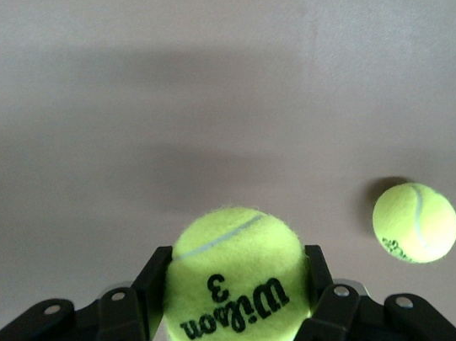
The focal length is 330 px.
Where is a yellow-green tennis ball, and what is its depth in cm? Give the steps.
Location: (236, 274)
Edge pixels: (167, 274), (307, 274)
Size in pixels = 307 − 167 = 140 px
True size ≈ 5.6 cm
Distance from the camera = focal length × true size / size in pixels = 330 × 5.6 / 140 = 13.2 cm
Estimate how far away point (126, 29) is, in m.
0.28
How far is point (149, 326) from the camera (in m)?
0.12
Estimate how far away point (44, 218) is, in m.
0.33
